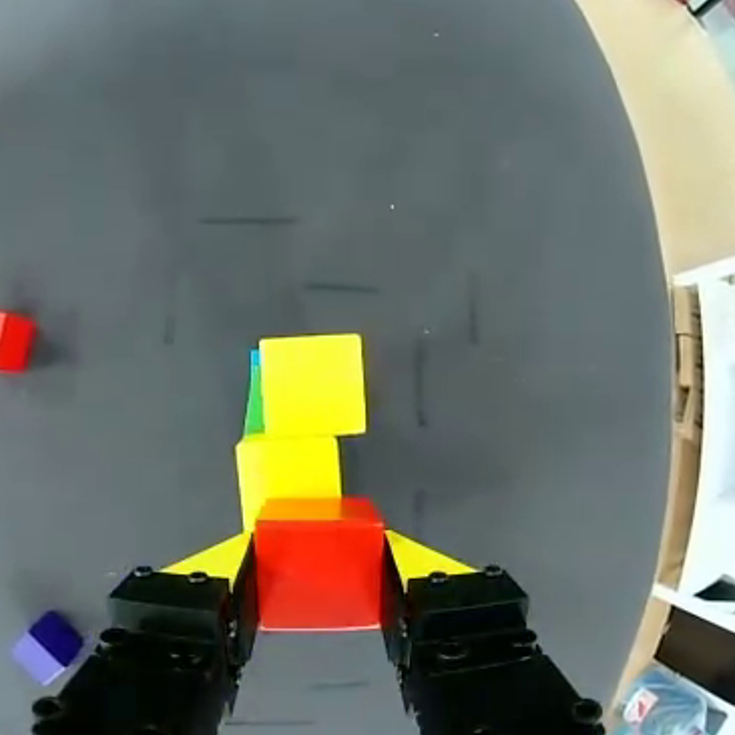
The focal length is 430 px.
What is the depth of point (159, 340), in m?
0.20
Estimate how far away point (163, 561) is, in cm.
19.7
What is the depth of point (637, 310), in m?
0.24
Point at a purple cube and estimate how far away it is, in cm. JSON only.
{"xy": [47, 649], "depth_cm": 15.8}
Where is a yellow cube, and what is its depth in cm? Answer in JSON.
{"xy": [314, 378], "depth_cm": 12.4}
